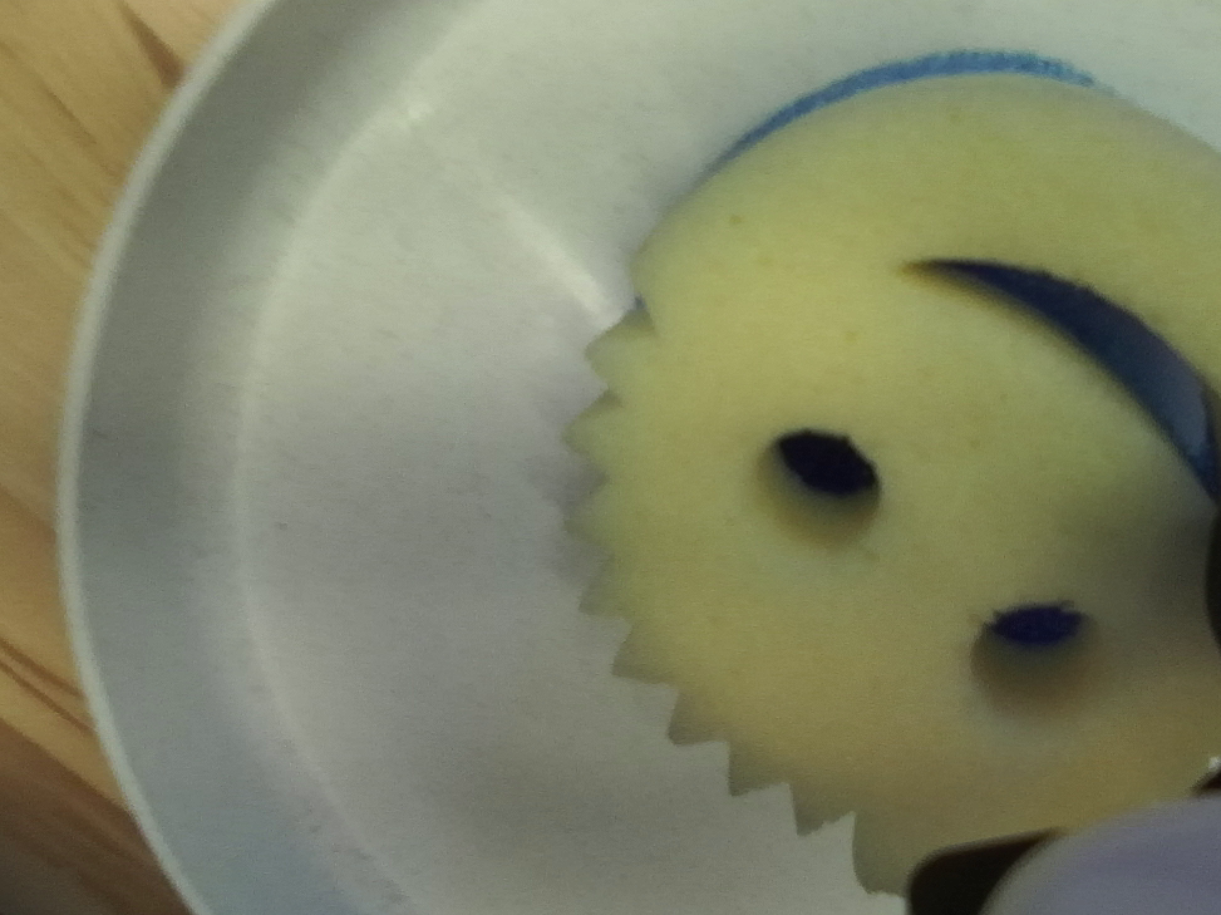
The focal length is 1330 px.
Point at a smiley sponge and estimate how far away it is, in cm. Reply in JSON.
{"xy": [960, 409], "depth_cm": 15.7}
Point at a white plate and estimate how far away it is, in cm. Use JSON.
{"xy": [334, 460], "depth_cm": 19.9}
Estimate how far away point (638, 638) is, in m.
0.177
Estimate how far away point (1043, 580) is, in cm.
16.5
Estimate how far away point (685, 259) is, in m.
0.154
